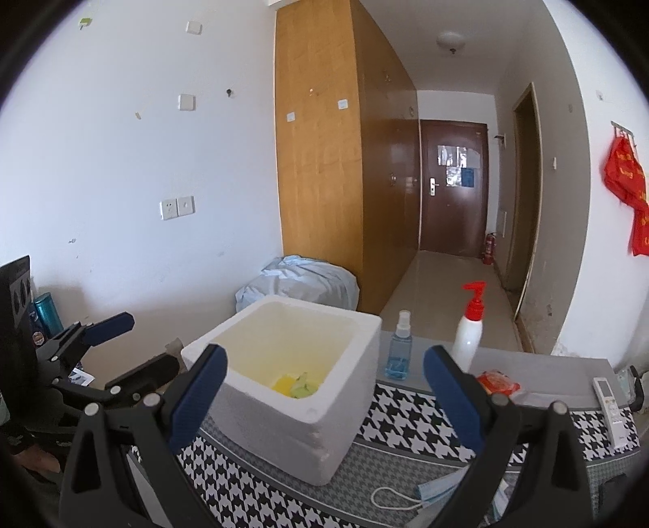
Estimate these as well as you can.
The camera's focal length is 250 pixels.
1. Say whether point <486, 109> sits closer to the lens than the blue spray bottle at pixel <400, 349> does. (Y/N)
N
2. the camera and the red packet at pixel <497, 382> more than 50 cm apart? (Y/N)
N
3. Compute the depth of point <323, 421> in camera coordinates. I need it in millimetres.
Point <323, 421> sits about 170 mm away.
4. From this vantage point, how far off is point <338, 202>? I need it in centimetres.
I'd estimate 141.5 cm.
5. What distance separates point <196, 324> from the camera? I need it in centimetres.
I'd estimate 117.1 cm.
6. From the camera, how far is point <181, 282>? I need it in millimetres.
It's 1065 mm away.
